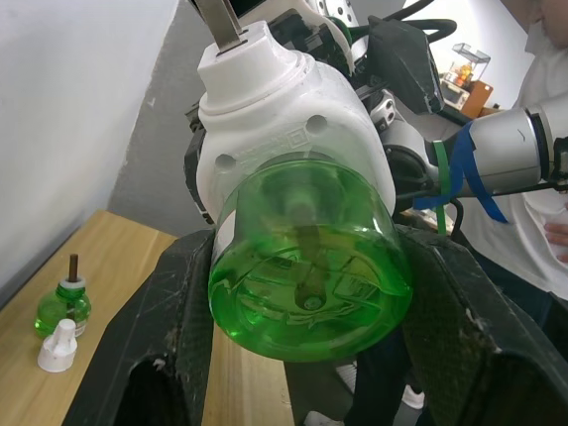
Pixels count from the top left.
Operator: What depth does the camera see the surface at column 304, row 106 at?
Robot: The distance between the lens and the surface at column 304, row 106 is 9.5 cm.
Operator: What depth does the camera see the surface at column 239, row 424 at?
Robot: The distance between the lens and the surface at column 239, row 424 is 34.1 cm.
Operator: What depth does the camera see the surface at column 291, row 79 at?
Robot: The distance between the lens and the surface at column 291, row 79 is 9.5 cm.
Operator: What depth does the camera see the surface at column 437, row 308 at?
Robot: The distance between the lens and the surface at column 437, row 308 is 7.2 cm.
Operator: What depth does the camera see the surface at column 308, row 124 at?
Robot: The distance between the lens and the surface at column 308, row 124 is 9.5 cm.
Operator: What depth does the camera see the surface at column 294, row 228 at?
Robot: The distance between the lens and the surface at column 294, row 228 is 7.6 cm.
